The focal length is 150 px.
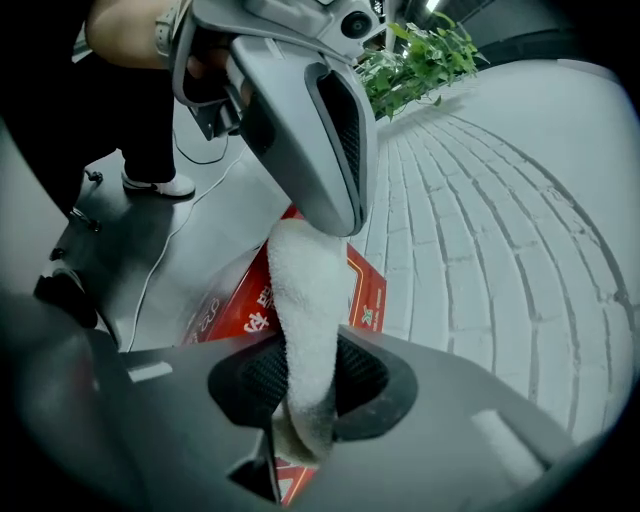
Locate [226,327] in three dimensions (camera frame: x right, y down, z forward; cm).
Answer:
(-6.0, 4.9, 8.2)

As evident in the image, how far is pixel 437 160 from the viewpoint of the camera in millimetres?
412

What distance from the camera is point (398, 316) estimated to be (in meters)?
0.24

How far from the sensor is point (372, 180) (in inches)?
3.28

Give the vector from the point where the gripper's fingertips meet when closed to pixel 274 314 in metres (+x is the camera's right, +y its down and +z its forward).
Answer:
(-0.027, -0.005, 0.001)

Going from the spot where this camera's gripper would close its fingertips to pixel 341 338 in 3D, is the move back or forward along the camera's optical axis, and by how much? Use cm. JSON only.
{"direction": "back", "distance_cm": 2.3}

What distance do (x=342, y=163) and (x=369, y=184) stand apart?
2.5cm

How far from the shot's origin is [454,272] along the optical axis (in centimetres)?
21.0

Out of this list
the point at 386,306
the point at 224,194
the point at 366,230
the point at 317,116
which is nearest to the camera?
the point at 317,116

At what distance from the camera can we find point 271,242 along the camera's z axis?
0.10 metres

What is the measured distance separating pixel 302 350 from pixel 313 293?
0.106 feet

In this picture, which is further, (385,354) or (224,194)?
(224,194)

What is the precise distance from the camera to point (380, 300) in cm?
20.5

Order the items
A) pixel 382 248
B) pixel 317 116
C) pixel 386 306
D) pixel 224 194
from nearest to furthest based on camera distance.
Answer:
pixel 317 116 < pixel 386 306 < pixel 382 248 < pixel 224 194

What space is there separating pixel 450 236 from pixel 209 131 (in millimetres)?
391

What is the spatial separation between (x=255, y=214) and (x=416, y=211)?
2.263ft

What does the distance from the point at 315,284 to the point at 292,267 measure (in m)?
0.02

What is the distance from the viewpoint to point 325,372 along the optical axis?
0.07m

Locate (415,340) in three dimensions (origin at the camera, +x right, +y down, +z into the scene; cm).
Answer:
(15.0, 14.0, 19.4)

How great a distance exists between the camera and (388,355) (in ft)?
0.19

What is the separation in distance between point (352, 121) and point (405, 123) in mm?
1465

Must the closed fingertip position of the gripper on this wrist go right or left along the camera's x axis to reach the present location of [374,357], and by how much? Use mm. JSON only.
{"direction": "right", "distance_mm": 32}

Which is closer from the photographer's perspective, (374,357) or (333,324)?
(374,357)

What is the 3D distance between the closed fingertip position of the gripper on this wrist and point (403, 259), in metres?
0.27

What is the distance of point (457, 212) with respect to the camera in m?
0.26

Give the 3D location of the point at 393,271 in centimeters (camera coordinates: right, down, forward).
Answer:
(15.8, 4.4, 30.3)

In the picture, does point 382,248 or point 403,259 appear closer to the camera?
point 403,259
